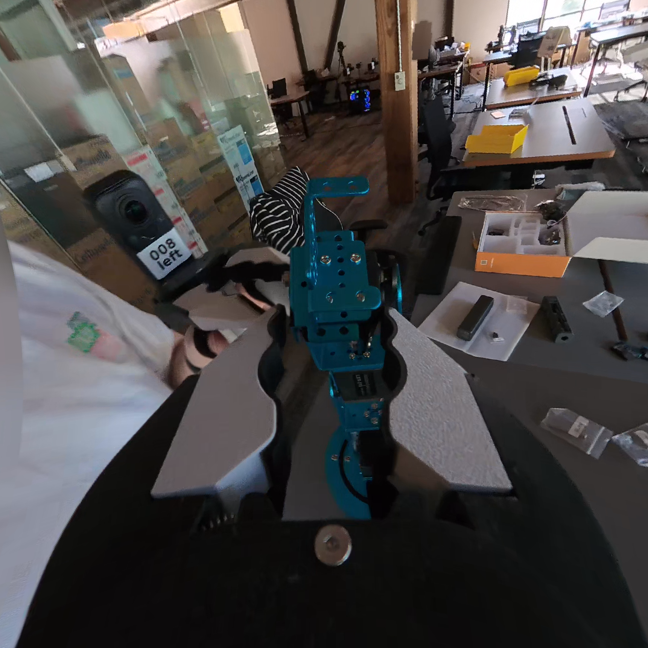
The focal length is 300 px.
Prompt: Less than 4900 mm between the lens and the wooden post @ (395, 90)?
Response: Yes.

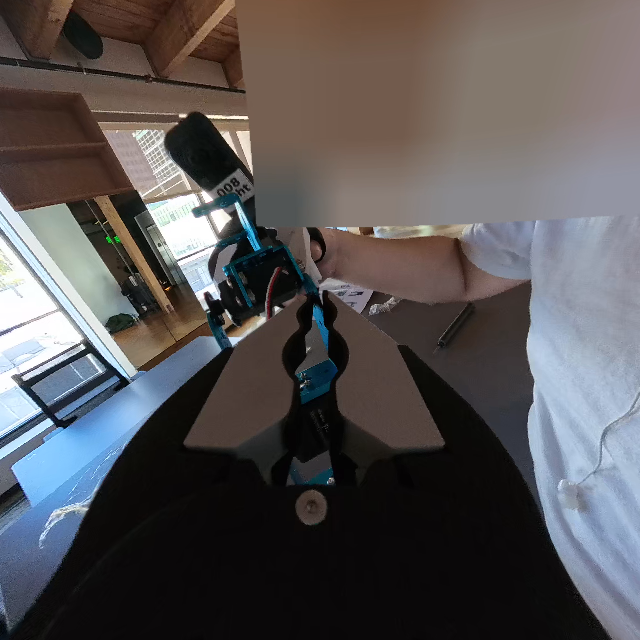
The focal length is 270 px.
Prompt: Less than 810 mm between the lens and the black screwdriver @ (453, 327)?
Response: Yes.

